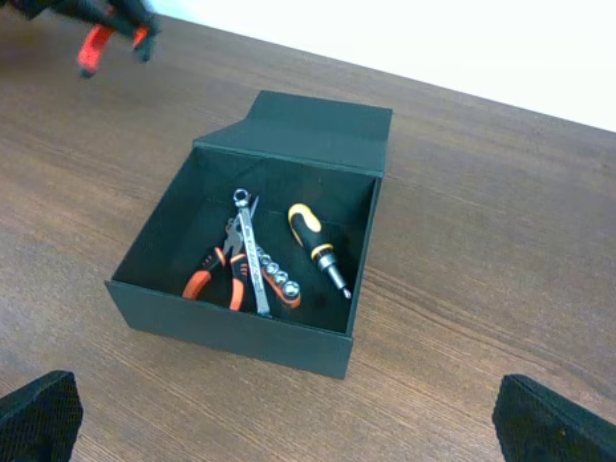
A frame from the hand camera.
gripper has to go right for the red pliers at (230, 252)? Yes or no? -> No.
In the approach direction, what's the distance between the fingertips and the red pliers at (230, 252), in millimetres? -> 318mm.
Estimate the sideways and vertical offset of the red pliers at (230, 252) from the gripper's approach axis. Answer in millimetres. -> 59mm left / 124mm down.
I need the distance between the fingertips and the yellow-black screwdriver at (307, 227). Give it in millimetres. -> 357mm.
